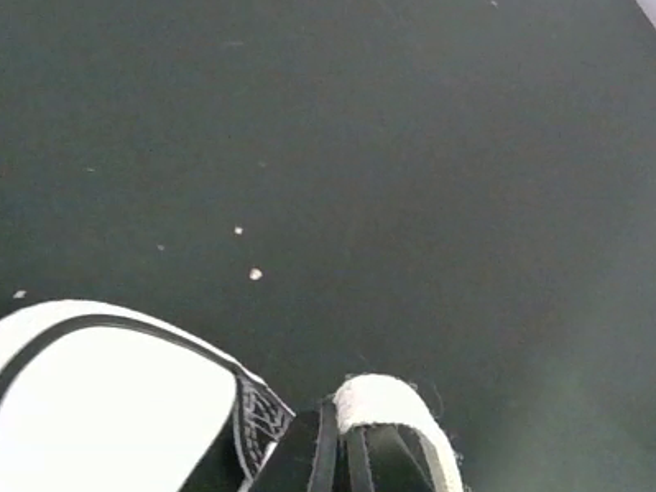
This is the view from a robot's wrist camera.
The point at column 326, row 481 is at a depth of 2.8 in.
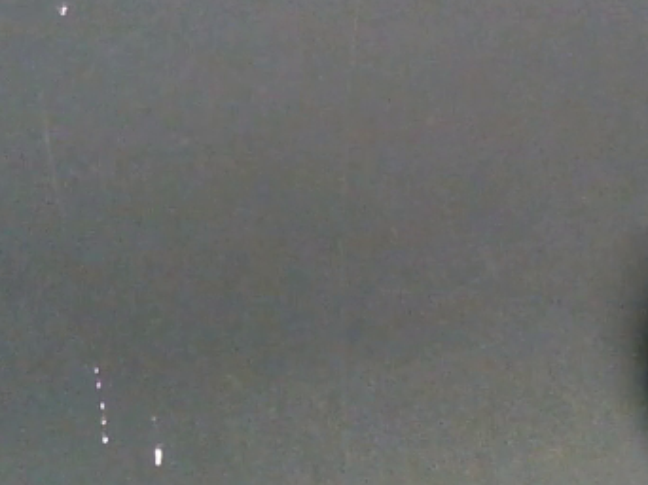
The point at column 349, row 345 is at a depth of 11.5 in.
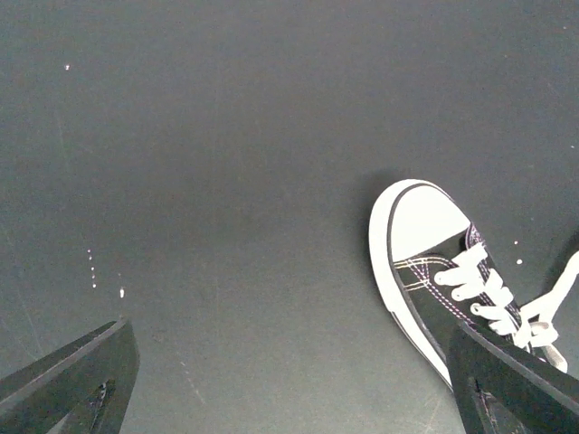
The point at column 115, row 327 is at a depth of 3.4 in.
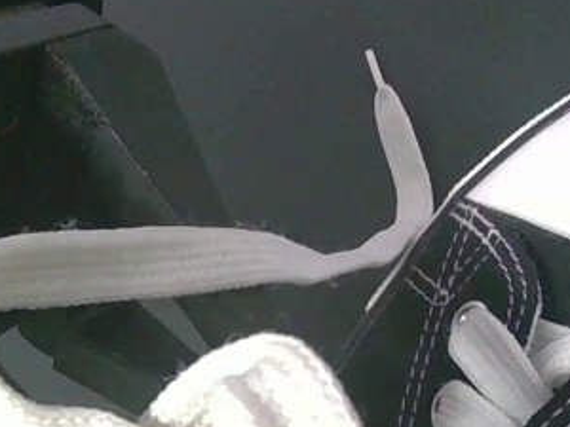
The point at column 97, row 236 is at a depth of 3.8 in.
